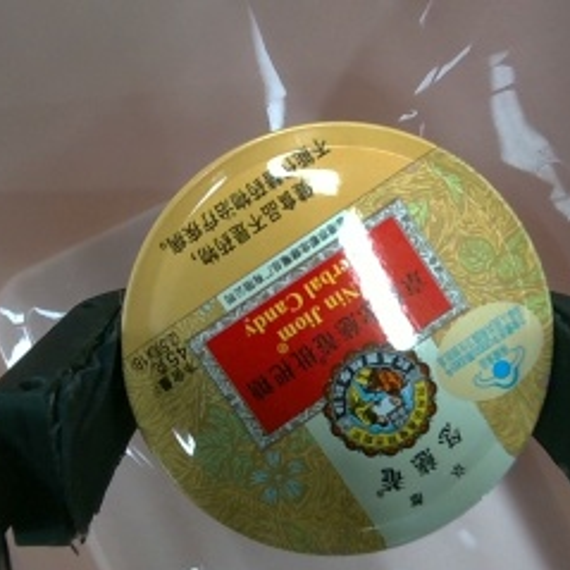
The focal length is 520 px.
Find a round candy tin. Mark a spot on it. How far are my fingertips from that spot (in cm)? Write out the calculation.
Where the fingertips would meet: at (323, 316), depth ≈ 11.2 cm
Round candy tin: at (337, 316), depth ≈ 7.8 cm
Ahead = object depth − fingertip depth = 7.8 − 11.2 = -3.4 cm
Right of the fingertips ≈ -0.1 cm
Down from the fingertips ≈ -0.2 cm
Distance = √(ahead² + right² + down²) = √((-3.4)² + (-0.1)² + (-0.2)²) = 3.4 cm
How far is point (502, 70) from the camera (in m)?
0.181
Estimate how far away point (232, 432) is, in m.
0.077
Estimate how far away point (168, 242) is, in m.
0.078
